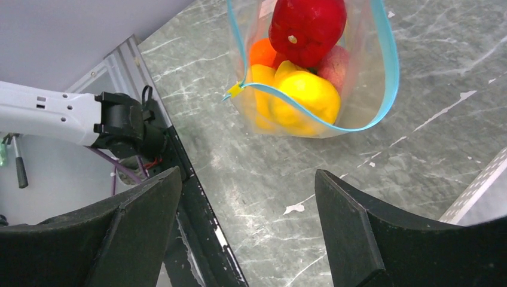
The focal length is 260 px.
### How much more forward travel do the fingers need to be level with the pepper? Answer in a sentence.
The approach-axis offset between the TCP and the pepper is 14.5 cm.

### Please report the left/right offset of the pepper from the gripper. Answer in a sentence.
For the fingers to line up with the pepper, the hand should shift 4.9 cm to the right.

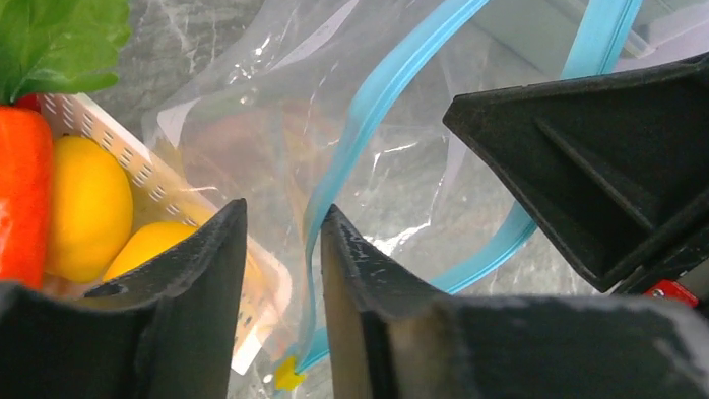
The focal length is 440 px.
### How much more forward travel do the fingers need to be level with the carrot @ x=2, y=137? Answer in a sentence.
The approach-axis offset between the TCP and the carrot @ x=2, y=137 is 5.8 cm.

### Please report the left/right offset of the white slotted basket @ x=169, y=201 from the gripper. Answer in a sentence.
For the fingers to line up with the white slotted basket, the hand should shift 8.2 cm to the left.

